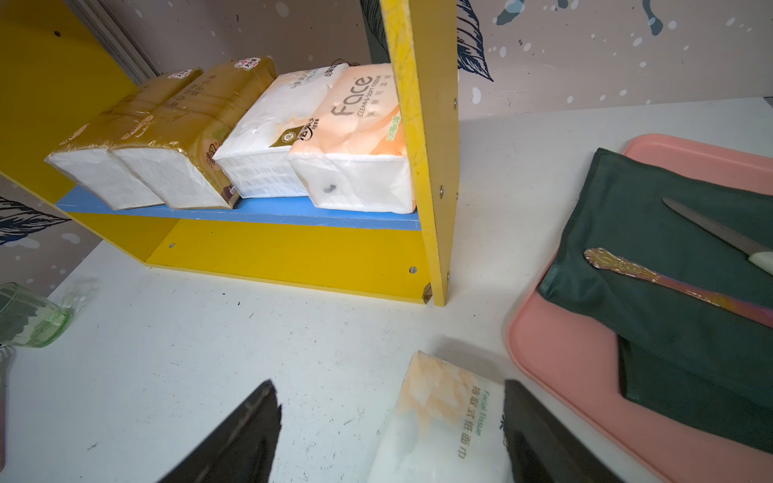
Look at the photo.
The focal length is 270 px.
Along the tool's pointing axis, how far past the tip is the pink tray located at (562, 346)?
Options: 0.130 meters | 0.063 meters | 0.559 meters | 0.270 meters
0.130 meters
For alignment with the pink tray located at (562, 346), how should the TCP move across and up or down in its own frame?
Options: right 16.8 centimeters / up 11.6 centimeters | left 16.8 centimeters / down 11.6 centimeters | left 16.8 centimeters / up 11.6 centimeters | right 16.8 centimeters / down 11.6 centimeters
right 16.8 centimeters / down 11.6 centimeters
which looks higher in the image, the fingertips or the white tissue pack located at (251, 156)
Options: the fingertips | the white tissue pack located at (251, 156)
the white tissue pack located at (251, 156)
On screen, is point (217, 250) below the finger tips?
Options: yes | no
no
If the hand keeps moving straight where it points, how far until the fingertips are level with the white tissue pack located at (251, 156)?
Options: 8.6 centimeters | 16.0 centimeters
16.0 centimeters
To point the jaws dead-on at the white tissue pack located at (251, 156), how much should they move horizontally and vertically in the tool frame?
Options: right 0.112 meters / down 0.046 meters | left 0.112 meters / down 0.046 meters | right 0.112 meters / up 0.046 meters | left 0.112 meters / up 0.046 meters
left 0.112 meters / up 0.046 meters
